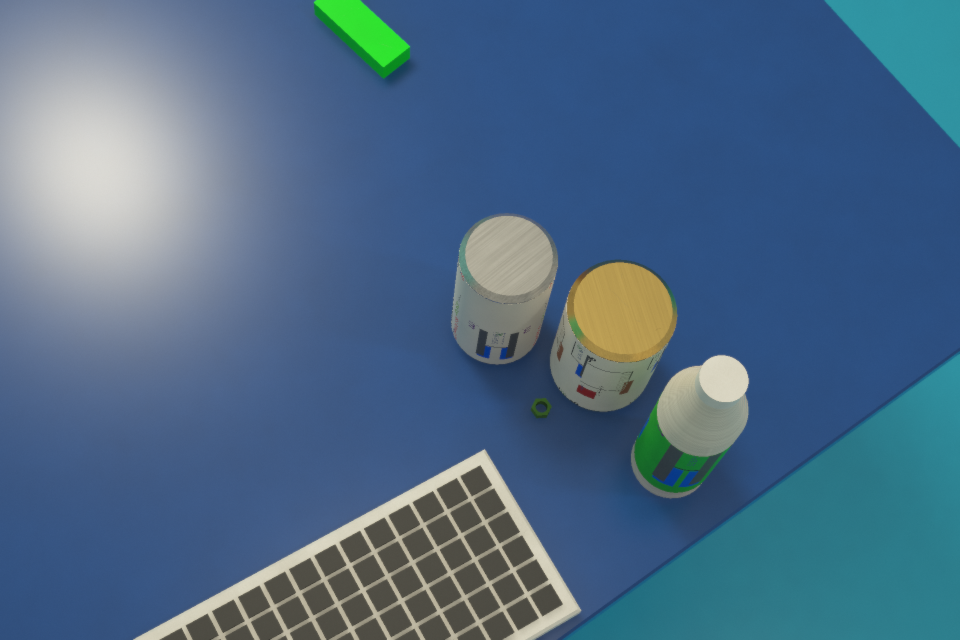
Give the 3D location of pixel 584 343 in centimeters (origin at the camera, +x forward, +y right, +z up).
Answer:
(90.7, 6.9, -1.5)

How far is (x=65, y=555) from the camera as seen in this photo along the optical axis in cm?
93.9

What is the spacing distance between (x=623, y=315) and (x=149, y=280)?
1.168 ft

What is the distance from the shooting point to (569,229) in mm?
1057

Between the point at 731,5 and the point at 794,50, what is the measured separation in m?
0.065

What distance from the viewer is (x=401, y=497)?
0.955 m

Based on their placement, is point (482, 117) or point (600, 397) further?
point (482, 117)

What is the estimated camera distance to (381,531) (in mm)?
942

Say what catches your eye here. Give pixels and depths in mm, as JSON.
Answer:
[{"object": "bottle", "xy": [691, 427], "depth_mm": 862}, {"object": "can", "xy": [502, 287], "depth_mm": 902}]

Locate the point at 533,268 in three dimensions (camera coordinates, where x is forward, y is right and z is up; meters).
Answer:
(0.908, 0.035, 0.034)

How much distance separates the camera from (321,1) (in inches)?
43.38

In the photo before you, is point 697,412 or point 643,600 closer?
point 697,412

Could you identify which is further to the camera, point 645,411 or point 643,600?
point 643,600

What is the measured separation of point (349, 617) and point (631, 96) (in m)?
0.469

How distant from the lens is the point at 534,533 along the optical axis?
953 millimetres

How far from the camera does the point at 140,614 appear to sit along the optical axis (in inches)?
36.51

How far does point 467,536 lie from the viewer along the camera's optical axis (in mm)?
944

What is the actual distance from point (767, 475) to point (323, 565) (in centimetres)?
32.2
